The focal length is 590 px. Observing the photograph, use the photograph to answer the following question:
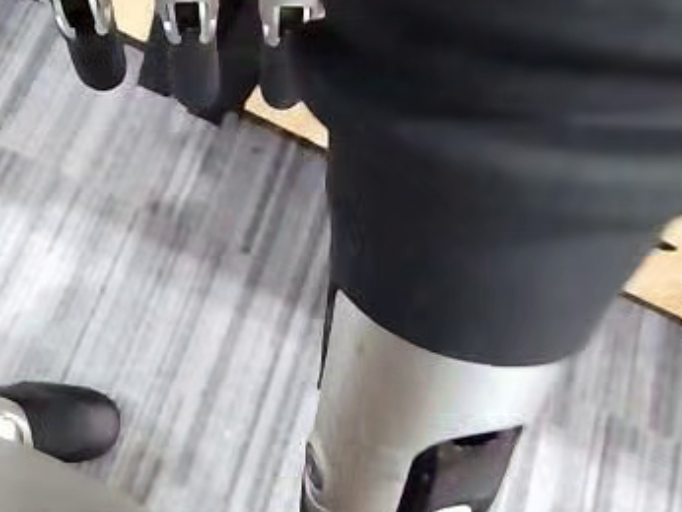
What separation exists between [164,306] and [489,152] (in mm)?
594

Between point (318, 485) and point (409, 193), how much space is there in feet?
0.200

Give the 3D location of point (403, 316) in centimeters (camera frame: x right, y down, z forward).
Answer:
(0.8, 0.8, 8.0)

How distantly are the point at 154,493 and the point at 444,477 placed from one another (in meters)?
0.567

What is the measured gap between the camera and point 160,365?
1.984 feet

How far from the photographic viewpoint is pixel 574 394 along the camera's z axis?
835mm

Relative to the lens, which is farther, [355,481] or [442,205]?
[355,481]

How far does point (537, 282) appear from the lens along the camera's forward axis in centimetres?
7.4

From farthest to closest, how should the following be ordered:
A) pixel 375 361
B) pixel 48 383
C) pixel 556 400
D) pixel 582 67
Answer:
pixel 556 400 → pixel 48 383 → pixel 375 361 → pixel 582 67

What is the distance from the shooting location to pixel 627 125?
65mm

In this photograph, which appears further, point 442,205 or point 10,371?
point 10,371

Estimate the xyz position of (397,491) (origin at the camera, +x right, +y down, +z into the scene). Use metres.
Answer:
(0.008, 0.037, 0.096)

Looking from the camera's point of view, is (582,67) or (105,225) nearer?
(582,67)

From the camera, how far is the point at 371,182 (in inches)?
2.79

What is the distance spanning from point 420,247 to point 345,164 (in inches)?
0.52

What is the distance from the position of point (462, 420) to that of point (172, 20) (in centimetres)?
14.6

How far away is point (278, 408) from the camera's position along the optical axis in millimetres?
646

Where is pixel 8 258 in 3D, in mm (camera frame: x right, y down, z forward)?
(-334, 3, 561)

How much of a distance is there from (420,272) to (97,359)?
574mm

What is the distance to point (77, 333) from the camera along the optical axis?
1.888ft

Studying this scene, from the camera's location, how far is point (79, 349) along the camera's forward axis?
573mm

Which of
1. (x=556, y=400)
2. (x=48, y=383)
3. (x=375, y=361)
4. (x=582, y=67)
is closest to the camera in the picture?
(x=582, y=67)

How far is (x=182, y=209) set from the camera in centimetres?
64.6
